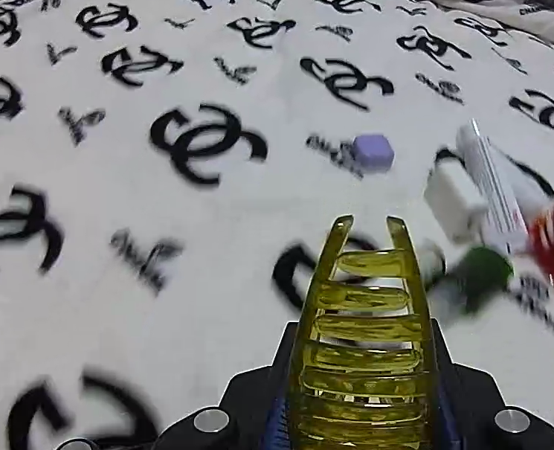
Input: Estimate depth: the point at (199, 149).
a. 78.6 cm
b. 163.6 cm
c. 37.8 cm
d. 18.2 cm
Output: c.
Input: Is the gap between the camera and the point at (59, 7) smaller than 30 cm?
a. No
b. Yes
Output: a.
Input: In this picture, how far from the camera is the point at (214, 280)?
a. 5.9 cm
b. 12.9 cm
c. 28.0 cm
Output: c.
Input: Could you estimate how far the point at (67, 283) is from the camera?
a. 48.8 cm
b. 27.2 cm
Output: b.
Input: The point at (427, 80) and the point at (198, 242): which one is nearer to the camera?
a. the point at (198, 242)
b. the point at (427, 80)
Output: a.
